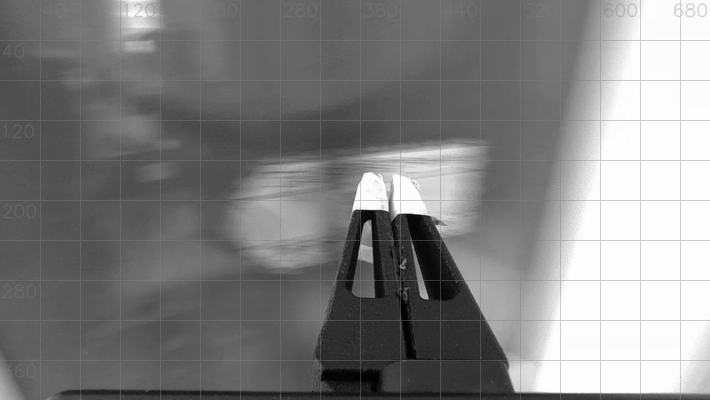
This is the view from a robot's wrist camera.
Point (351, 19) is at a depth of 295 mm.
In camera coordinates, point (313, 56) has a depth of 288 mm.
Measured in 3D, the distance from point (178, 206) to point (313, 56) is 162 mm.
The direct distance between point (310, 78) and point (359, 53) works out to 46 mm.
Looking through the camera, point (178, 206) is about 288 mm away.
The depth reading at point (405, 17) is 308 mm.
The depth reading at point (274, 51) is 273 mm.
